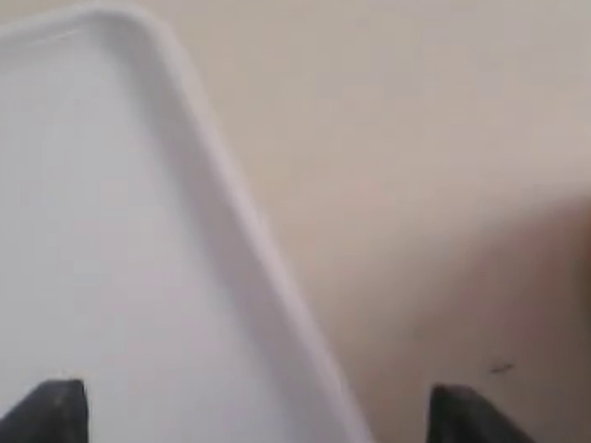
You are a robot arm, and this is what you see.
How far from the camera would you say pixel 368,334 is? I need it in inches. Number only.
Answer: 12.1
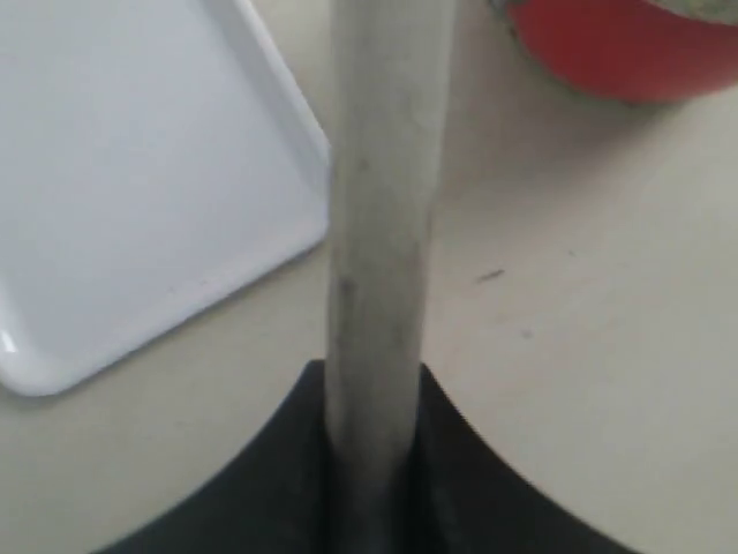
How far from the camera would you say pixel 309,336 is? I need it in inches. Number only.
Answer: 11.0
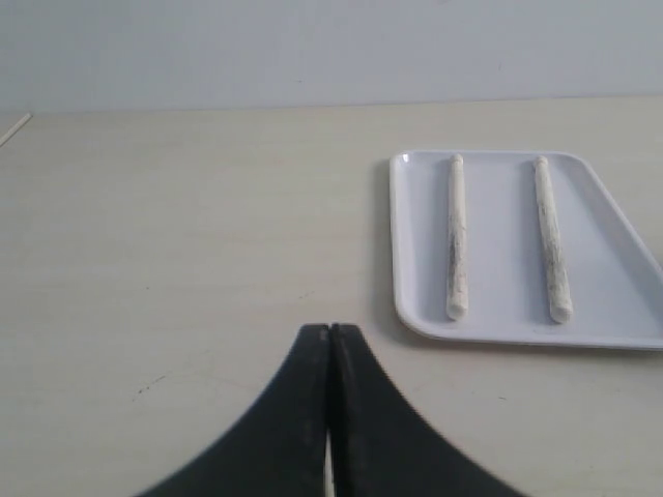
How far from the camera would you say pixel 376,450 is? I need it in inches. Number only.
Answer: 2.7
